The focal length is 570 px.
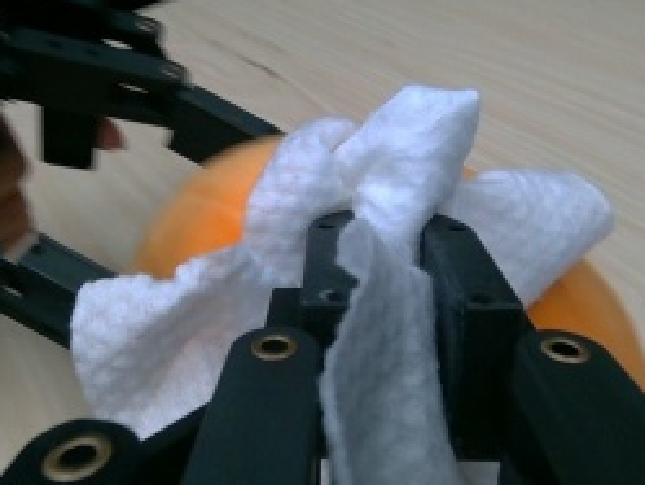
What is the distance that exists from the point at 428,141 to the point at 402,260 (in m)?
0.024

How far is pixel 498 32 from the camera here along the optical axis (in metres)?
0.386

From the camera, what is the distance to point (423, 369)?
79mm

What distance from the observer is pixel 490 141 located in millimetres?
300

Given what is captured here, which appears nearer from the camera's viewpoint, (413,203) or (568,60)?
(413,203)

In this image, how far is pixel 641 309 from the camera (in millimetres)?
214

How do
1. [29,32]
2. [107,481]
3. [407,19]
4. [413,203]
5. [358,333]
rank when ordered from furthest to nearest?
[407,19] → [29,32] → [413,203] → [358,333] → [107,481]

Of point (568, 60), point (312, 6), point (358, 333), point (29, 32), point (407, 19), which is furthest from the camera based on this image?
point (312, 6)

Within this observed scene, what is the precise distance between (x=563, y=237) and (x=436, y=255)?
0.153 feet

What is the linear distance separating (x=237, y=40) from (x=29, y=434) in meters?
0.318

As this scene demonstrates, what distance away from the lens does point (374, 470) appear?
69mm

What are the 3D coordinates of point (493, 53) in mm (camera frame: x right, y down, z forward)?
(114, -126, 368)

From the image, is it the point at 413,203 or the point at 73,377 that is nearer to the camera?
the point at 413,203

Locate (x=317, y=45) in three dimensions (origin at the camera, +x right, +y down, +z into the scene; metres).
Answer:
(-0.004, -0.144, 0.405)

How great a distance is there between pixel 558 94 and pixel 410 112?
25.8cm

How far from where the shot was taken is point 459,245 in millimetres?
90

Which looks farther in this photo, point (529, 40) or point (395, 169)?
point (529, 40)

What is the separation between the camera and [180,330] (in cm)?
9.9

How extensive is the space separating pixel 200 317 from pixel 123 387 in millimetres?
17

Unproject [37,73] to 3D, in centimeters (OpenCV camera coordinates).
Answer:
(-8.2, -4.9, 16.1)

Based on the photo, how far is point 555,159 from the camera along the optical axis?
0.928 ft

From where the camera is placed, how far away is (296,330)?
7.2 centimetres
